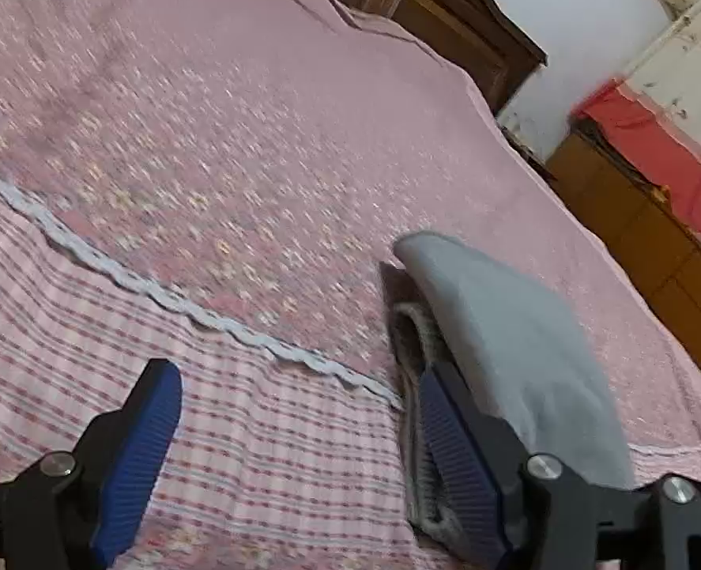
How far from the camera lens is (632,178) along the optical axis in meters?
2.374

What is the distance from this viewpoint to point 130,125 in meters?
0.265

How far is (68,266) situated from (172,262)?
0.050 m

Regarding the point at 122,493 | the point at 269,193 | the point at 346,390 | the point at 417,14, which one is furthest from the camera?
the point at 417,14

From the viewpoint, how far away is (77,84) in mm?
260

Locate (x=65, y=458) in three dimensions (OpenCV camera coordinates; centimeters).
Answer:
(-4.8, 3.1, 6.9)

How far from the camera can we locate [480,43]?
7.616ft

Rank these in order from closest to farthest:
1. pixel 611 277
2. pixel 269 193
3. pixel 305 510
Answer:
pixel 305 510 → pixel 269 193 → pixel 611 277

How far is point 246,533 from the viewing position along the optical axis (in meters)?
0.138

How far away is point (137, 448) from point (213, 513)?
0.225 feet

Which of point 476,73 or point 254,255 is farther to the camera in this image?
point 476,73

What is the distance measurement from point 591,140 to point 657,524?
314.2 centimetres

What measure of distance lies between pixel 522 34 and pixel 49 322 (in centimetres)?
282.7

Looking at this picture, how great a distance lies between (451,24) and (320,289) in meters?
2.438

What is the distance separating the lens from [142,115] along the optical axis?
11.12 inches

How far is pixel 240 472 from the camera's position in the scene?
0.153 meters

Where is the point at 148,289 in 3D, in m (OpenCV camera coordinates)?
(-0.081, 0.003, 0.185)

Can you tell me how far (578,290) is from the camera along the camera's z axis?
2.223ft

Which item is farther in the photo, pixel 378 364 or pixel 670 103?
pixel 670 103

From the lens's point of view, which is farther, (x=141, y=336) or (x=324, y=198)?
(x=324, y=198)

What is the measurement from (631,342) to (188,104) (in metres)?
0.718

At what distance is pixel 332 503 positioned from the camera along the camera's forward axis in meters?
0.166

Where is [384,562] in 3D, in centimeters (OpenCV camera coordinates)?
(1.5, 10.4, 16.1)
